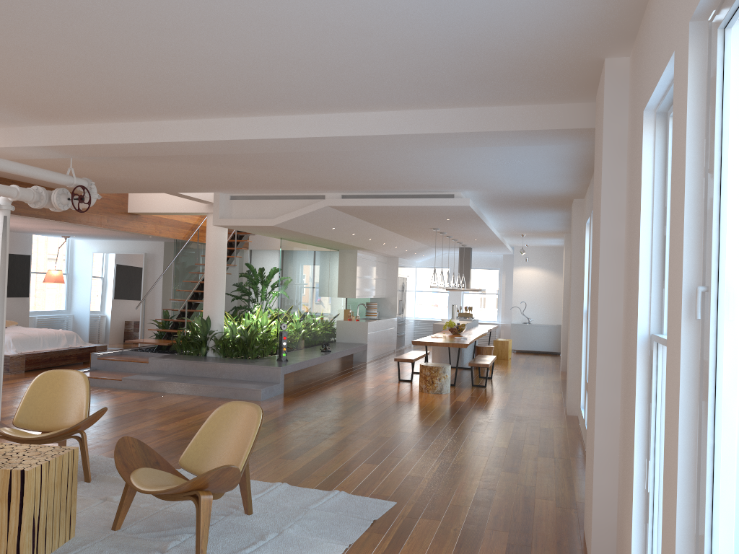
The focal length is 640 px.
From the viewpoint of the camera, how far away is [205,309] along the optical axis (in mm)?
9849

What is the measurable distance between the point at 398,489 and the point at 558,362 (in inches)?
401

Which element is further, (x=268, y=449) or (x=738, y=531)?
(x=268, y=449)

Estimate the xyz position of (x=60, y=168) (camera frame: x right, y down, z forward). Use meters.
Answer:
(-3.42, -1.20, 7.09)

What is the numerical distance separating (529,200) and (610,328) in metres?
5.10

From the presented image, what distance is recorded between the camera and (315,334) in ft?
39.3

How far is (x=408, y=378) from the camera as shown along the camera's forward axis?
35.5 ft

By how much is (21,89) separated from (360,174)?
3.34m

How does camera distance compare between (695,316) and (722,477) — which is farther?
(695,316)

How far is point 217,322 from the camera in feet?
32.3

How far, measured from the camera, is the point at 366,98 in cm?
438

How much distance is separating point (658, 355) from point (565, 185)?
15.2 ft

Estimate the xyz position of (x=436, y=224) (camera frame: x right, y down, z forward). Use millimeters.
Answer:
(1041, -816, 9983)

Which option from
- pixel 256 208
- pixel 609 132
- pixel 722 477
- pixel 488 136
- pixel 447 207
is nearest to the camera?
pixel 722 477

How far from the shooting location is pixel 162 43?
350 cm

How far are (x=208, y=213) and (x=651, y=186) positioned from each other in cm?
798

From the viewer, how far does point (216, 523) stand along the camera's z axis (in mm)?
3945

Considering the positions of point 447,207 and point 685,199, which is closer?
point 685,199

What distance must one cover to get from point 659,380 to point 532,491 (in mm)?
2446

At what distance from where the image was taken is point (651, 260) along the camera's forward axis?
112 inches

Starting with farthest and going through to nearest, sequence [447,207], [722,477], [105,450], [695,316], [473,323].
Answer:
1. [473,323]
2. [447,207]
3. [105,450]
4. [695,316]
5. [722,477]

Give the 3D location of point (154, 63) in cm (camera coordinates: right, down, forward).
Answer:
(-128, -128, 382)

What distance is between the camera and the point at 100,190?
8.77m
